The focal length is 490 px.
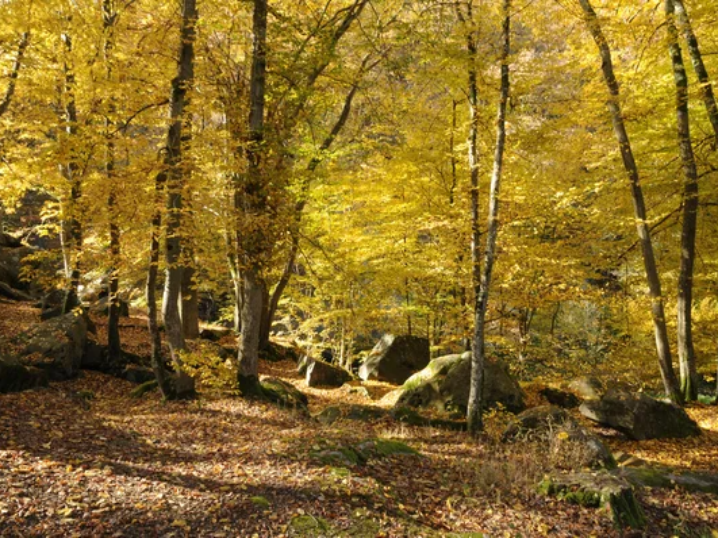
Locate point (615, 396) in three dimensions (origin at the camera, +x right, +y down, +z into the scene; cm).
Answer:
(547, 272, 1058)

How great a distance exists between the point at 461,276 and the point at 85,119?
991cm

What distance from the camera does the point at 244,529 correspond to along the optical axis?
4255 mm

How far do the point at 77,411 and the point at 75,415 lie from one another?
344 millimetres

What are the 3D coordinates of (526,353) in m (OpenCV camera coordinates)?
(6.30, 3.18, 18.61)

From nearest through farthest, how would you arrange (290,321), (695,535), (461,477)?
(695,535), (461,477), (290,321)

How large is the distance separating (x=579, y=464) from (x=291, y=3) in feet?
35.9

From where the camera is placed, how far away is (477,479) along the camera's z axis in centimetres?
619

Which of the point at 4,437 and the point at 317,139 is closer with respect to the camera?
the point at 4,437

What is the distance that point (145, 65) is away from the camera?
1049cm

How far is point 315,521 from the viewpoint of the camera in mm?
4531

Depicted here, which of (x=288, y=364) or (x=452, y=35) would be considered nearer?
(x=452, y=35)

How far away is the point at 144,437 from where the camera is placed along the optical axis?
6.76m

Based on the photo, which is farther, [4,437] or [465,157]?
[465,157]

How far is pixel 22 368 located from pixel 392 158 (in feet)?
33.4

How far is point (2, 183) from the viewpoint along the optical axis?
38.1 feet

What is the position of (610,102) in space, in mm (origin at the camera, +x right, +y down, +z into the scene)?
(5740, -3815, 11342)

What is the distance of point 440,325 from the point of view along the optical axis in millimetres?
18029

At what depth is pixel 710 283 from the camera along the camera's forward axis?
1408 cm

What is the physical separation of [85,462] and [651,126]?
14.2 metres

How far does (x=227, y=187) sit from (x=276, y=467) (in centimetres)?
573

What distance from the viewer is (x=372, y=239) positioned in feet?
44.4

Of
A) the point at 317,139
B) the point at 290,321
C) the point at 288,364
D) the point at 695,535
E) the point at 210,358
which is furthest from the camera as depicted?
the point at 290,321
